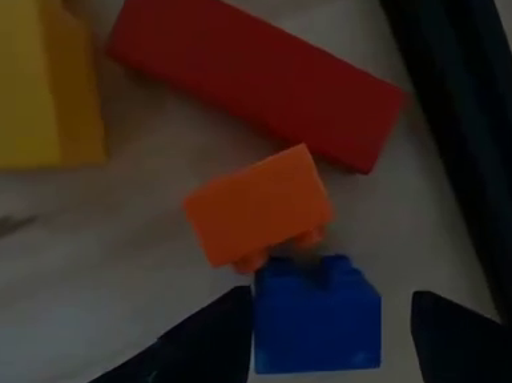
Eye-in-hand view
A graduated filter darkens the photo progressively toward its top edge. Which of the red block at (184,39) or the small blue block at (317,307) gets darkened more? The red block
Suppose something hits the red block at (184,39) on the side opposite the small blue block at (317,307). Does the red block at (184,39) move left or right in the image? Right
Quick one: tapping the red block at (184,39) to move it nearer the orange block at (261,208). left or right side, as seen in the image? Left
